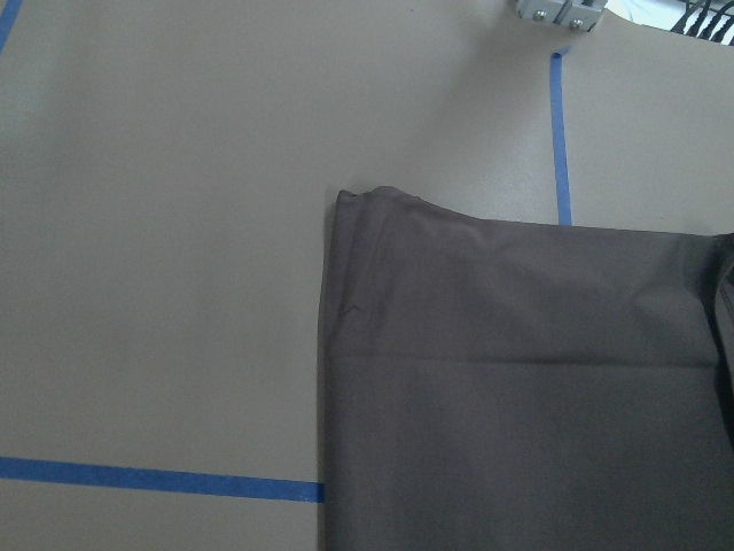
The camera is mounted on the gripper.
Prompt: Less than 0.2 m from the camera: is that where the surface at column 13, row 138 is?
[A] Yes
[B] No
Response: [B] No

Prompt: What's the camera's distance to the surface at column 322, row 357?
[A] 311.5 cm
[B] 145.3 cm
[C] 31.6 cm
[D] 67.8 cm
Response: [C] 31.6 cm

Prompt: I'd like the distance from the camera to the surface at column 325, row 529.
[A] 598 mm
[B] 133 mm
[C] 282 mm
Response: [C] 282 mm

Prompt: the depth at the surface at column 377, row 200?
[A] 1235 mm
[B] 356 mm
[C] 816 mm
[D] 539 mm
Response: [B] 356 mm

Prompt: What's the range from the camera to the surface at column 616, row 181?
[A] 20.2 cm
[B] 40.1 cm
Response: [B] 40.1 cm

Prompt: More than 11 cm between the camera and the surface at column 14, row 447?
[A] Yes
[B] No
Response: [A] Yes

